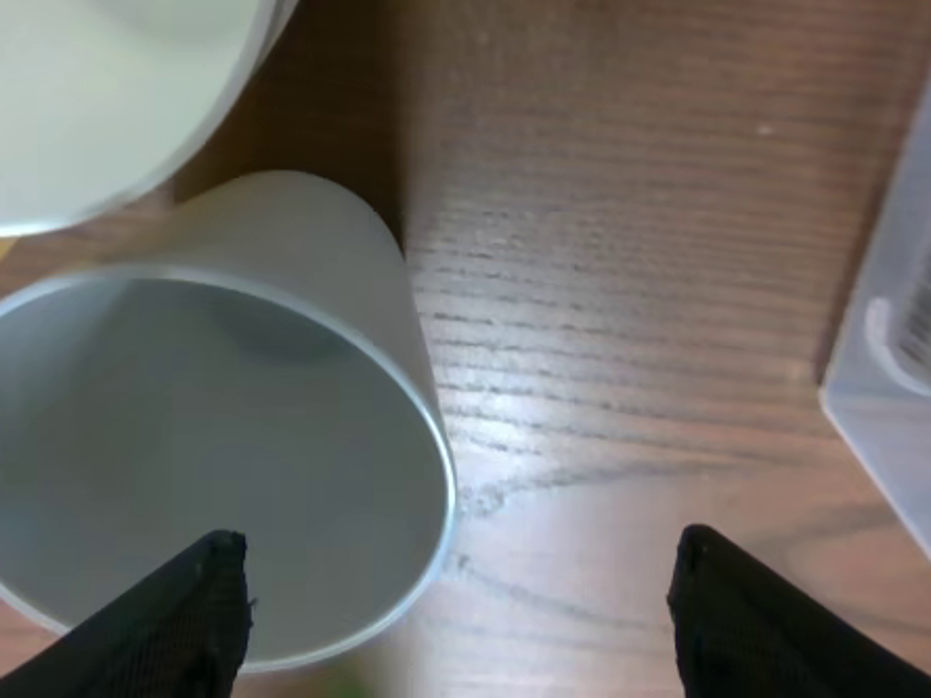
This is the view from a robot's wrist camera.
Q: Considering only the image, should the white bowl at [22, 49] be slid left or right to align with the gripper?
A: right
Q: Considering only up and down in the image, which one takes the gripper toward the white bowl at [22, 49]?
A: up
